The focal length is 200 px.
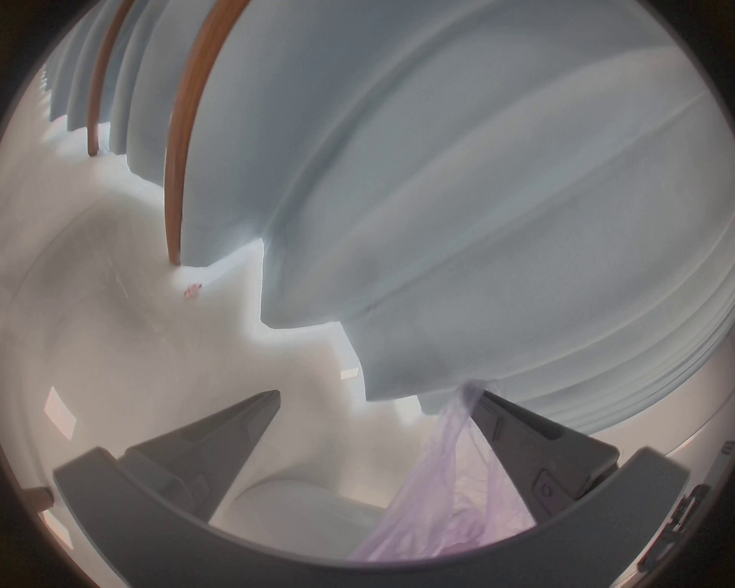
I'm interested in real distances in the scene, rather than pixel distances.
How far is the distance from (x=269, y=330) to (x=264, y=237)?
0.158 metres

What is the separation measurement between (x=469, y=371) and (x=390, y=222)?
205 mm

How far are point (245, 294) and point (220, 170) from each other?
199 mm

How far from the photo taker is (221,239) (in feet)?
0.723

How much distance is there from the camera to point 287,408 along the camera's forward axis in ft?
0.853

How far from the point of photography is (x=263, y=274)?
0.288 meters

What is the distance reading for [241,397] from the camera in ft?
0.729

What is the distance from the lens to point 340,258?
162 mm

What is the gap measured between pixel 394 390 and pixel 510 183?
31.1 cm

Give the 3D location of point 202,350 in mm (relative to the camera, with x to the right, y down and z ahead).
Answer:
(-219, 75, 212)

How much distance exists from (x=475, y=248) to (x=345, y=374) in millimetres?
299

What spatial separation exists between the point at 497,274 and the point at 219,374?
1.209 feet

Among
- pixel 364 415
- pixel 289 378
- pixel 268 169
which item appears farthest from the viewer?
pixel 364 415

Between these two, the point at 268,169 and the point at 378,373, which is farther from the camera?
the point at 378,373

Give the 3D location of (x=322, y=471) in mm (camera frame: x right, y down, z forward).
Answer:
(-70, 280, 242)

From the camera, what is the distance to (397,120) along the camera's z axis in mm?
128

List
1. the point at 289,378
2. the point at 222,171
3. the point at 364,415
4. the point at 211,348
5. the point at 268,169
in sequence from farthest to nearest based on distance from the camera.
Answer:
1. the point at 364,415
2. the point at 289,378
3. the point at 211,348
4. the point at 268,169
5. the point at 222,171

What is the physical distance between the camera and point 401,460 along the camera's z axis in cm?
35.0

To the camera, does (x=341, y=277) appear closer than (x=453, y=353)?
Yes

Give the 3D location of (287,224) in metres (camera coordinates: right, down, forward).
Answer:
(-0.107, -0.094, 0.250)

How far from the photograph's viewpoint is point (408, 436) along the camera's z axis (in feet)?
1.284

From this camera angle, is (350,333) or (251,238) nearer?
(251,238)

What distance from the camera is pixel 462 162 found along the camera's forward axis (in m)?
0.099
